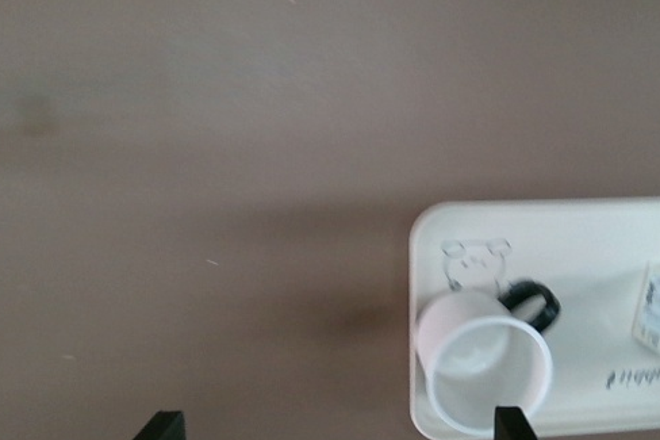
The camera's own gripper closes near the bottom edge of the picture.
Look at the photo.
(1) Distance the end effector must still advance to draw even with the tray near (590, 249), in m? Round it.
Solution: 0.30 m along the approach axis.
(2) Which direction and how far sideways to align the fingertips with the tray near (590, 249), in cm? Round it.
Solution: Should be 20 cm to the right.
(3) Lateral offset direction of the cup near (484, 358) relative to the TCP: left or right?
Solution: I'd say right.
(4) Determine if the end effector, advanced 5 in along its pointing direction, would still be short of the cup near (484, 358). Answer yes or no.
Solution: yes
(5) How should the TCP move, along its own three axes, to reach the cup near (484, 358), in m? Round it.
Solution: It's 0.11 m to the right, 0.09 m down and 0.30 m forward.
